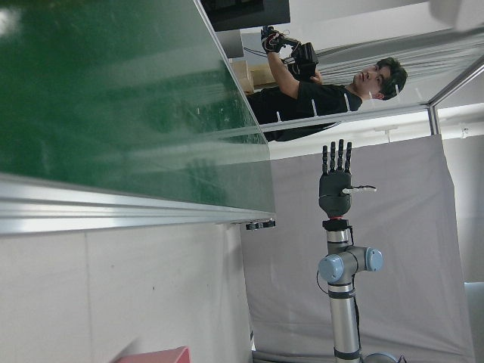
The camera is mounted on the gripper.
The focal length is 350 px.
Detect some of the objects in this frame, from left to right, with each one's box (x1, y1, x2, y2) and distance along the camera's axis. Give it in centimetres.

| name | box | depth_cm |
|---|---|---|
| gray curtain | [241, 135, 475, 363] | 146.1 |
| small black plastic part | [246, 219, 276, 231] | 134.0 |

